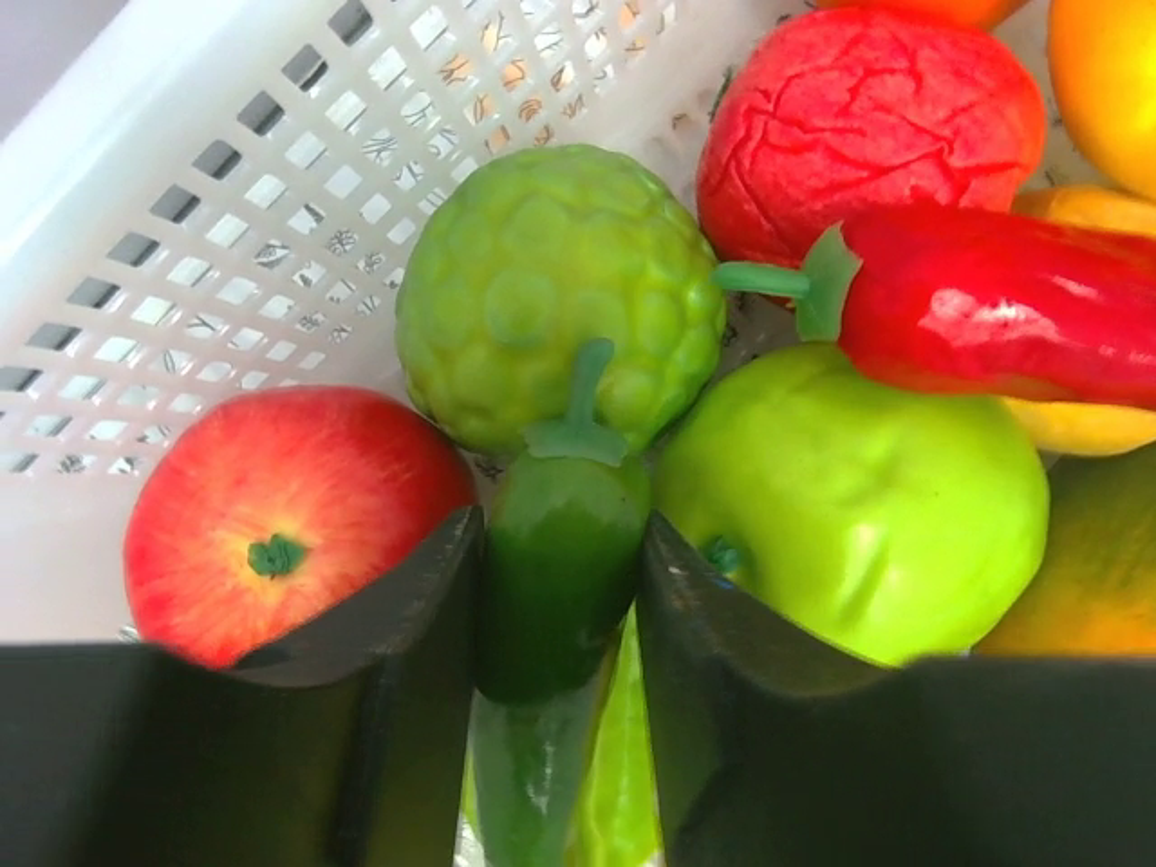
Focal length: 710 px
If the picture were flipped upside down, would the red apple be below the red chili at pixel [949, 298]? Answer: no
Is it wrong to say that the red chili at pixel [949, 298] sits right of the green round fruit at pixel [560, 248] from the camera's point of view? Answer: no
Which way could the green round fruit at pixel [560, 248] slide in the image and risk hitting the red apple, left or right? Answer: left
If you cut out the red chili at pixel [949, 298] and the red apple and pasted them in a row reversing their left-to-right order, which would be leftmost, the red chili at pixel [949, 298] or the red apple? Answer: the red chili
